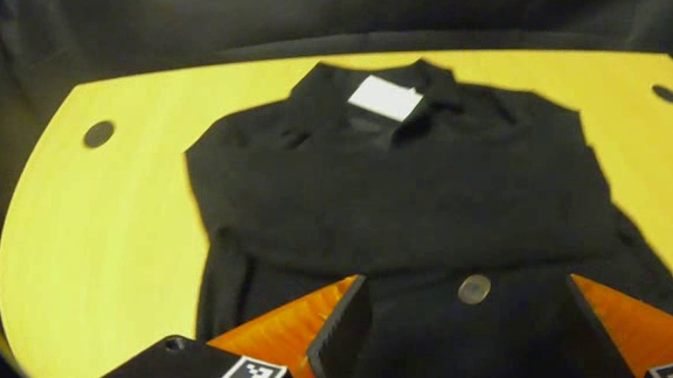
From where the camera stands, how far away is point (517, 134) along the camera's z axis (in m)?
0.318

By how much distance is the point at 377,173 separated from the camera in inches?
12.21

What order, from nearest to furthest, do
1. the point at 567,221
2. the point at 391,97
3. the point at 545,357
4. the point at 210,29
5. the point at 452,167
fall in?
the point at 545,357, the point at 567,221, the point at 452,167, the point at 391,97, the point at 210,29

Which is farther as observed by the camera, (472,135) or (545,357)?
(472,135)

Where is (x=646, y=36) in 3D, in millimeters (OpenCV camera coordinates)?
(656, -371, 528)

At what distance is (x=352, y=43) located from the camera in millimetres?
600

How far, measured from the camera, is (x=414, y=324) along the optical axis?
0.748ft

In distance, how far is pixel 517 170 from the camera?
28.6cm

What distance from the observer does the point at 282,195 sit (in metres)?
0.307

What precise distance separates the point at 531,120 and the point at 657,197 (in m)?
0.161

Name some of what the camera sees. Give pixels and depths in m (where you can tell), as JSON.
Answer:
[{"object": "yellow wooden tabletop", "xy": [98, 219]}, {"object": "black collared garment", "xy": [407, 195], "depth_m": 0.289}]

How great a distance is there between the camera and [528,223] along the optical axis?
0.824ft

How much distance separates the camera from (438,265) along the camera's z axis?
244 mm

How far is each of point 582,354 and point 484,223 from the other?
0.177m

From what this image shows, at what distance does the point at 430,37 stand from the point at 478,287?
523 millimetres

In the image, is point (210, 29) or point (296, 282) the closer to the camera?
point (296, 282)

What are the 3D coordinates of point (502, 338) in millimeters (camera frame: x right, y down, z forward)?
(97, 116, 208)

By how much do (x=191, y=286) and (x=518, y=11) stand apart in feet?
2.205
